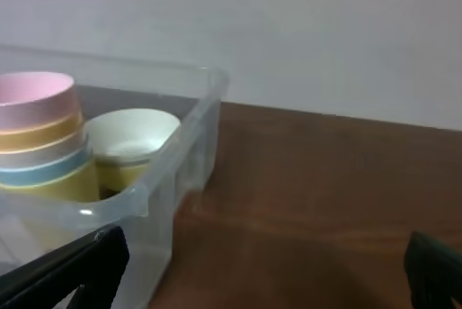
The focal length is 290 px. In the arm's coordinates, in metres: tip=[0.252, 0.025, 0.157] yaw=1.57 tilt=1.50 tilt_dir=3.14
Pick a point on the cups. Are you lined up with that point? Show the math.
Cups: at (31, 128)
Going straight down, the gripper lands: below the picture
Gap right in the picture ≈ -0.161 m
Gap up in the picture ≈ 0.116 m
Picture right, in the arm's axes = (cos(yaw), sin(yaw)) = (cos(1.57), sin(1.57)) = (0.001, 1.000)
Picture up, in the arm's axes = (-sin(yaw), cos(yaw)) = (-1.000, 0.001)
Move = gap right × picture right + gap up × picture up = -0.161 × (0.001, 1.000) + 0.116 × (-1.000, 0.001) = (-0.116, -0.161) m
New position = tip + move = (0.252, 0.025) + (-0.116, -0.161) = (0.136, -0.136) m
Length of the move = √((-0.116)² + (-0.161)²) = 0.198 m
Lined up (within 0.02 m)? 0.198 ≥ 0.02, so no
